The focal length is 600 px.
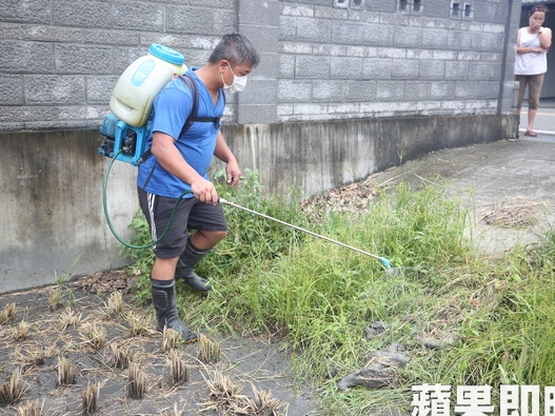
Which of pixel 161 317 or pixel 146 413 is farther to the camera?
pixel 161 317

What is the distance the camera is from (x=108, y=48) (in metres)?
5.49

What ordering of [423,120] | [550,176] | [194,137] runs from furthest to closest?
1. [423,120]
2. [550,176]
3. [194,137]

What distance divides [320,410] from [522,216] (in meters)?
3.19

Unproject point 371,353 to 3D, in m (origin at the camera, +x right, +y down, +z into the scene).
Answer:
(0.60, 0.93, 3.89)

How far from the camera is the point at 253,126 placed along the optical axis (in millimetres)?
6656

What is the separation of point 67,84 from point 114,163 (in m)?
0.80

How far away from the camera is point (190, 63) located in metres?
6.10

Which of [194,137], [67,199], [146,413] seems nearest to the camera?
[146,413]

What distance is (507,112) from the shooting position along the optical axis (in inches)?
389

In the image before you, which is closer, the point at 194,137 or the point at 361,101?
the point at 194,137

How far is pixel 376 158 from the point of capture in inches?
314

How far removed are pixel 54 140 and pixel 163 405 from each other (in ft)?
8.96

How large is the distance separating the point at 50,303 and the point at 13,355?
858 millimetres

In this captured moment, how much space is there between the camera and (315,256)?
184 inches

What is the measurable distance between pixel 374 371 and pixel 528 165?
515cm

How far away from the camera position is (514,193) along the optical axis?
22.1 ft

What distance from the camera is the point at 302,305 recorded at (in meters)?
4.31

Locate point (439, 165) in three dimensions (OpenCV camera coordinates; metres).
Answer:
(2.17, -0.56, 8.13)

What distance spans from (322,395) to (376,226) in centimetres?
189

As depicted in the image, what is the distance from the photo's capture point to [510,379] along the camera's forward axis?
343 cm

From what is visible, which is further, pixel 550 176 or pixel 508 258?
pixel 550 176

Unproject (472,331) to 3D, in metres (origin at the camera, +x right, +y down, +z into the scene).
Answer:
(1.21, 0.77, 3.78)
